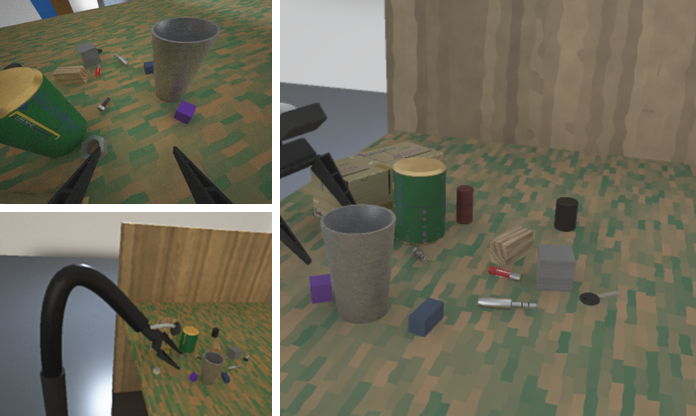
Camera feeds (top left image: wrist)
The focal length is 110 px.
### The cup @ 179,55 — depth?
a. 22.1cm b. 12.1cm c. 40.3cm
b

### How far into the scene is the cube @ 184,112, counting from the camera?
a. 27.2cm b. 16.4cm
b

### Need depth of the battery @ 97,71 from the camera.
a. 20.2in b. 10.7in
b

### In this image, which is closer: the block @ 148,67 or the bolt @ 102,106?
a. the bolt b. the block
a

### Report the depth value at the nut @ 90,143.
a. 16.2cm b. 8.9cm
a

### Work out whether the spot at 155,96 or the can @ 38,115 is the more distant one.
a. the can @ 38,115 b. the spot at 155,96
b

